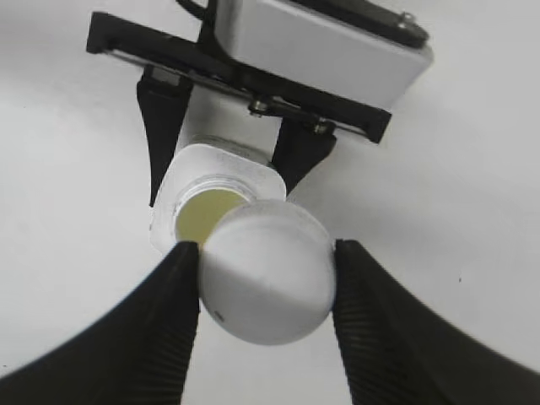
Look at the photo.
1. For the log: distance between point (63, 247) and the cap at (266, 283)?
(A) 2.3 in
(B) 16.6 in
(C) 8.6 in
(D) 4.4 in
(C)
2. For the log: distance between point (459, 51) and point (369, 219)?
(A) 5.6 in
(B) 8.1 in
(A)
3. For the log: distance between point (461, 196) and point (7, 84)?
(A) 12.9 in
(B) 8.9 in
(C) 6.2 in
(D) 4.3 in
(A)
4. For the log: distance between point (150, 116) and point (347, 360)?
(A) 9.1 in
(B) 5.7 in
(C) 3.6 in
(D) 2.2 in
(B)
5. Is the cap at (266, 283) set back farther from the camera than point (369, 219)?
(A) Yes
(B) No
(B)
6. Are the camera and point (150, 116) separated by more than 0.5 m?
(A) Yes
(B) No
(B)
